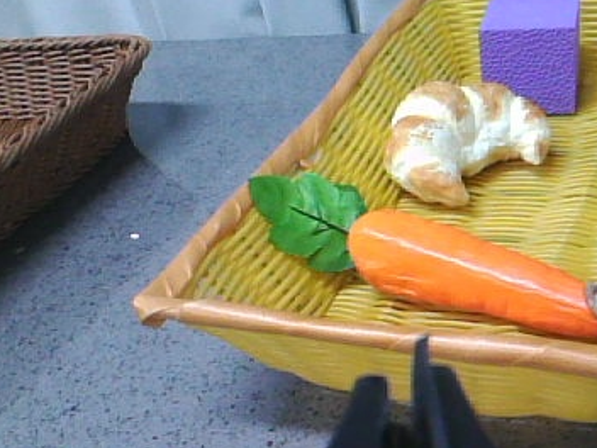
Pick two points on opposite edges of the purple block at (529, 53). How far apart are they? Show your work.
Actual size ≈ 5.9 cm
Endpoints: (480, 53), (577, 53)
Size in the image = 577 − 480 = 97 px
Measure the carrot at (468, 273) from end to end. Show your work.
Actual size ≈ 11.5 cm
Endpoints: (347, 239), (590, 309)
Size in the image = √((590 − 347)² + (309 − 239)²) = 253 px
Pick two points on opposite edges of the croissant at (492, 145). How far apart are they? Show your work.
Actual size ≈ 9.2 cm
Endpoints: (389, 142), (548, 147)
Size in the image = √((548 − 389)² + (147 − 142)²) = 159 px
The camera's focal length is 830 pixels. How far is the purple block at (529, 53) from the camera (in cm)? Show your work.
Distance from the camera = focal length × actual size ÷ size in the image = 830 × 5.9 ÷ 97 = 50.5 cm
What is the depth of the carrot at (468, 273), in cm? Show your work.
Distance from the camera = focal length × actual size ÷ size in the image = 830 × 11.5 ÷ 253 = 37.7 cm
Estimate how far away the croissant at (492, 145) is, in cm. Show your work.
Distance from the camera = focal length × actual size ÷ size in the image = 830 × 9.2 ÷ 159 = 48.0 cm
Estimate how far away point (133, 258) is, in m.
0.49
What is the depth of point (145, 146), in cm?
62.2
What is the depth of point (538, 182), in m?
0.48
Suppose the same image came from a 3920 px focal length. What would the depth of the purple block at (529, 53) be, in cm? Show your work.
Distance from the camera = focal length × actual size ÷ size in the image = 3920 × 5.9 ÷ 97 = 238.4 cm
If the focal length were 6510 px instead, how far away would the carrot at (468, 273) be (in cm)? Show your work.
Distance from the camera = focal length × actual size ÷ size in the image = 6510 × 11.5 ÷ 253 = 295.9 cm
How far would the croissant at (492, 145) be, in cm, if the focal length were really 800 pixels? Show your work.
Distance from the camera = focal length × actual size ÷ size in the image = 800 × 9.2 ÷ 159 = 46.3 cm
